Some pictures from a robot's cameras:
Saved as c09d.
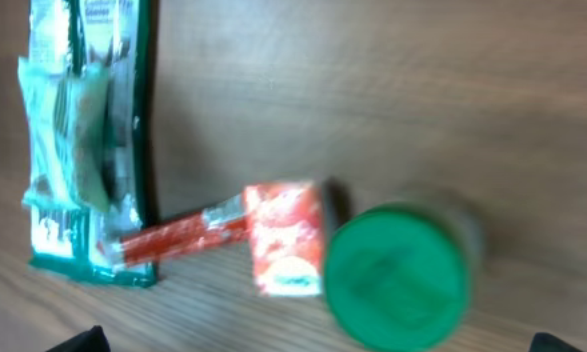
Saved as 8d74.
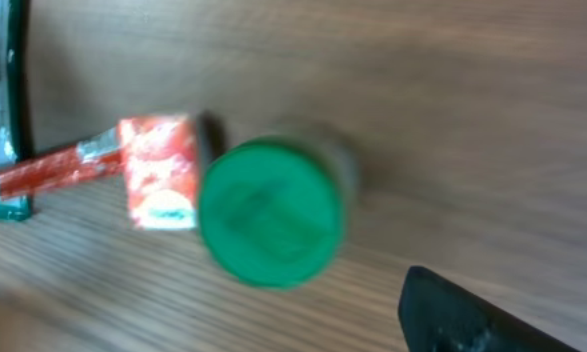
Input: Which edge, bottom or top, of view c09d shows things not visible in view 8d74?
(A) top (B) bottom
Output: (A) top
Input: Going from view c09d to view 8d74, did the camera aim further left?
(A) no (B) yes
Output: (A) no
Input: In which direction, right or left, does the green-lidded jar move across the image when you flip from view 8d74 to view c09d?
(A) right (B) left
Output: (A) right
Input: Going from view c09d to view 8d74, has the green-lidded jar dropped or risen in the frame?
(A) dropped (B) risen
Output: (B) risen
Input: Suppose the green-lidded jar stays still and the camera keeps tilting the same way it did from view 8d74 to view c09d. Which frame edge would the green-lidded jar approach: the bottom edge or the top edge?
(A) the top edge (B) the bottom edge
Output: (B) the bottom edge
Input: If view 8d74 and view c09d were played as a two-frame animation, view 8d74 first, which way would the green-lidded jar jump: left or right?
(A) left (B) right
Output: (B) right
